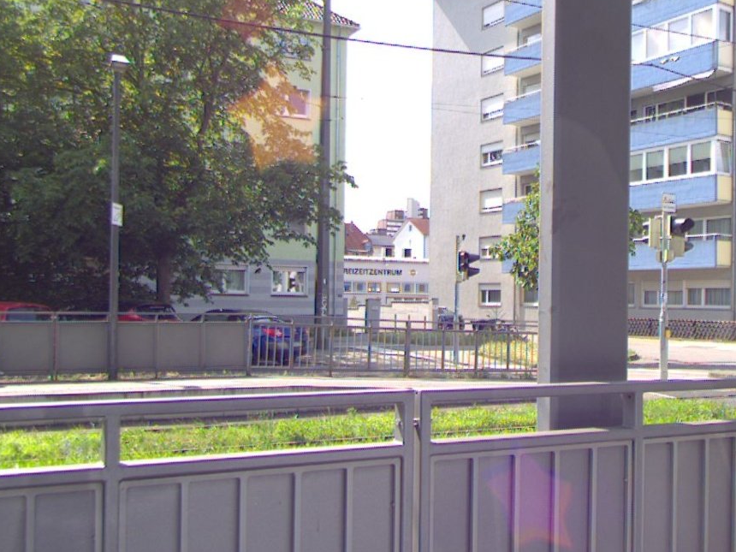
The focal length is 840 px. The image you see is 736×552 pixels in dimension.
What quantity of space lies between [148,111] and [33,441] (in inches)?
623

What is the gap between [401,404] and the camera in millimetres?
11689

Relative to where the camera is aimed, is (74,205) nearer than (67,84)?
Yes

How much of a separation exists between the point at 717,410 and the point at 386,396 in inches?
176

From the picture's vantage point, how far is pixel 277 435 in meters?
9.09

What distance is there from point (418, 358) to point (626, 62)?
12.6m

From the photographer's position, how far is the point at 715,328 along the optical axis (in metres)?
34.6

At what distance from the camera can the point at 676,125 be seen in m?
36.4

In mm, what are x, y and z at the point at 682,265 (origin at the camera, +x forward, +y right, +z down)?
(37490, 14417, -434)

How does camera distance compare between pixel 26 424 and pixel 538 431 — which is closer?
pixel 538 431

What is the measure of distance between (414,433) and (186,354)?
5.54m

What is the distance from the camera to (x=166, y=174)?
26411mm

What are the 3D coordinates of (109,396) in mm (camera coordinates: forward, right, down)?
(10490, -3114, 1409)

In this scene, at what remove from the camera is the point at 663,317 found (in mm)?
38381

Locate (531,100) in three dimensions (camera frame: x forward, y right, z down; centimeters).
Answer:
(252, 50, -51)

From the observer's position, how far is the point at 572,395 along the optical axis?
39.9 ft

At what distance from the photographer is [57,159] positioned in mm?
20388

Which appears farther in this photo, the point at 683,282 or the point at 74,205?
the point at 683,282

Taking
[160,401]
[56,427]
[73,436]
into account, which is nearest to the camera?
[73,436]

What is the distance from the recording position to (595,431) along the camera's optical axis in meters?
9.10

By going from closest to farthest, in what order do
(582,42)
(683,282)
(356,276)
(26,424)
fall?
(582,42)
(26,424)
(683,282)
(356,276)

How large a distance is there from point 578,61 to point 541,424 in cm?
755

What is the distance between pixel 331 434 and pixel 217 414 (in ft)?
7.65
